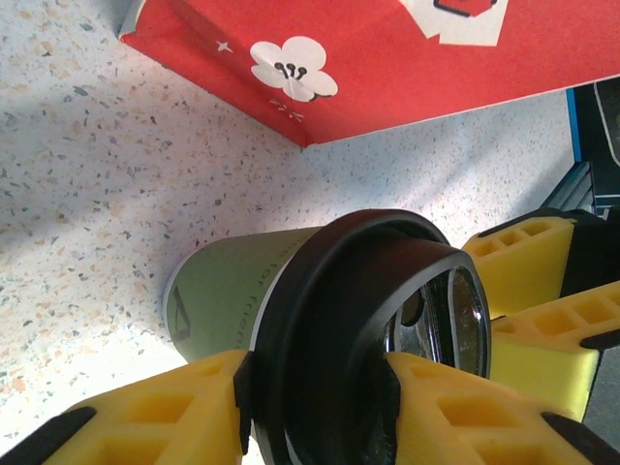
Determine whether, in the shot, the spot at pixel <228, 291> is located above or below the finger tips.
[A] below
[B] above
B
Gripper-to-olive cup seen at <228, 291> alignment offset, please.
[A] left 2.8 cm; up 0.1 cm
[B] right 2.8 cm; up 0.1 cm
A
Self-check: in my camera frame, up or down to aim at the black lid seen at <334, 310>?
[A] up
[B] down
A
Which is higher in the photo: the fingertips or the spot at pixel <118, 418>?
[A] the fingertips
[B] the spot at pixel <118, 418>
A
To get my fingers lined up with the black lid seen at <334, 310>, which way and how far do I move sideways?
right 0.4 cm
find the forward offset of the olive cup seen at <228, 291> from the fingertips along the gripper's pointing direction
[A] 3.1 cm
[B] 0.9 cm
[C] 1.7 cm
A
